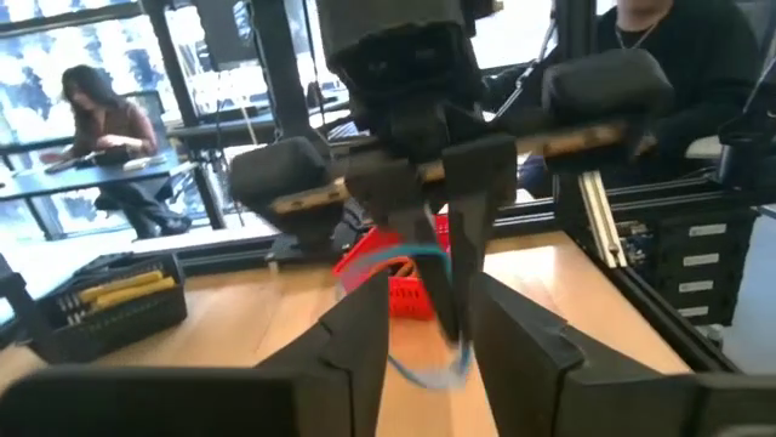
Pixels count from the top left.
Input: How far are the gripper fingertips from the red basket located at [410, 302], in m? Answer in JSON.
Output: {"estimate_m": 0.289}
